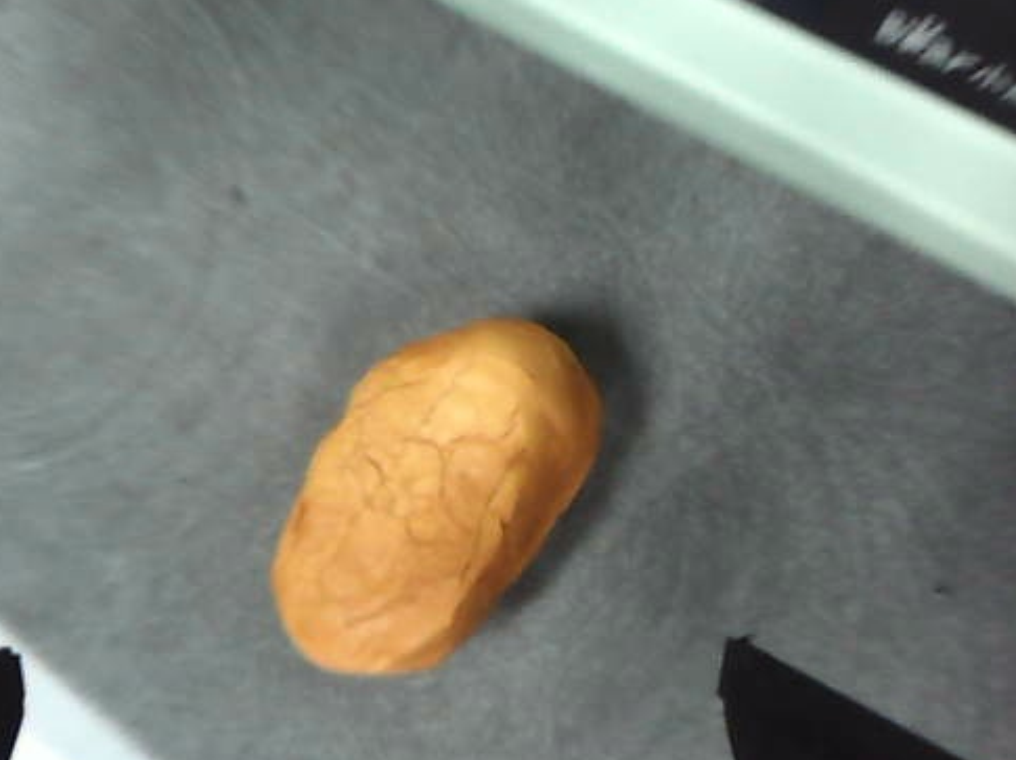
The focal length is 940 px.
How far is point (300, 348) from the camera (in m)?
0.258
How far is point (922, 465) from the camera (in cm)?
21.2
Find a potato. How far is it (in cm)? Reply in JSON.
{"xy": [464, 442], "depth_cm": 19.7}
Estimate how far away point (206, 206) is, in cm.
27.0
